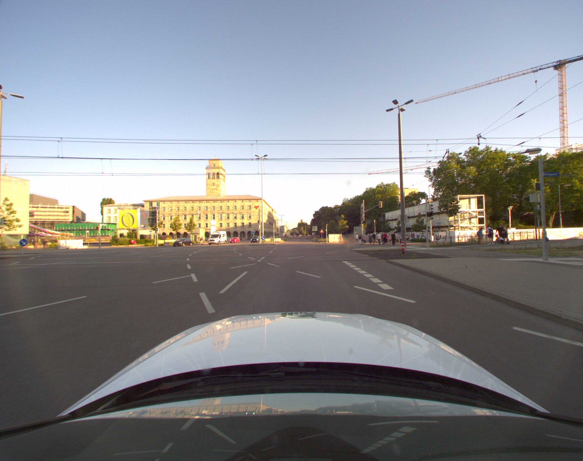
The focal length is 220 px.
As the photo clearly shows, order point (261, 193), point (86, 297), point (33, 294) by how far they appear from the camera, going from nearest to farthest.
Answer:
1. point (86, 297)
2. point (33, 294)
3. point (261, 193)

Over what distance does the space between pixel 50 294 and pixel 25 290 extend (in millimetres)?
1315

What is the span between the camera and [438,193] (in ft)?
186

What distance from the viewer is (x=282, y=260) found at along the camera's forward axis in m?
12.2

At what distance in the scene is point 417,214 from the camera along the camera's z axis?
178 ft

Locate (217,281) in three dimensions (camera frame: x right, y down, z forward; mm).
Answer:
(-2493, 1633, 6983)

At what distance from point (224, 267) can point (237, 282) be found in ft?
11.6

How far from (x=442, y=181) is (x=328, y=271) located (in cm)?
6117

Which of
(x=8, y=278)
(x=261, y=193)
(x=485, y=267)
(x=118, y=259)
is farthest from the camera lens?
(x=261, y=193)

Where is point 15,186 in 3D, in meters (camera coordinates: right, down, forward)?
(-54.25, -8.09, 42.28)

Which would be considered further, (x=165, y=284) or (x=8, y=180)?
(x=8, y=180)

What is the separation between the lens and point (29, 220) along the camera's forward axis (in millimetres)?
44240

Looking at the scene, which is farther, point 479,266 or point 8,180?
point 8,180

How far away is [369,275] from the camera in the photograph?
7274 mm

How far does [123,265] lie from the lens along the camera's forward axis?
11.0 m

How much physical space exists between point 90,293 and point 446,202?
26.1 metres

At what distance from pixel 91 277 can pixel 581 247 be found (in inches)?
1235

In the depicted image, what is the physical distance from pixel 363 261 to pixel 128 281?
9627 mm

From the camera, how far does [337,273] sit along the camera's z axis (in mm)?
7731

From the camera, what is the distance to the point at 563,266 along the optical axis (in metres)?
7.72

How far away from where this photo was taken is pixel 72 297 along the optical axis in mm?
5380

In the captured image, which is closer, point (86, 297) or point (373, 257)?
point (86, 297)

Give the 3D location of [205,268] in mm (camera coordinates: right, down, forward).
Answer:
(-3974, 1712, 9650)
